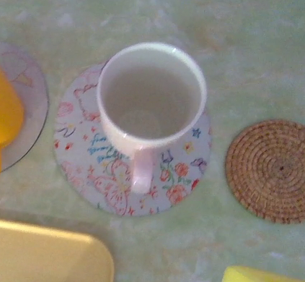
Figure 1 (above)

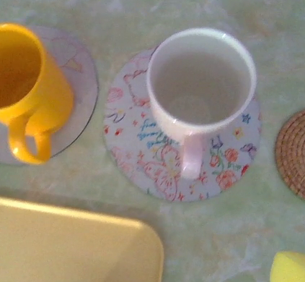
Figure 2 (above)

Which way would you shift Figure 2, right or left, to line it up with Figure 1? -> Left
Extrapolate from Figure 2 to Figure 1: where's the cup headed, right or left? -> Left
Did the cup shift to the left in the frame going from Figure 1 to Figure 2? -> No
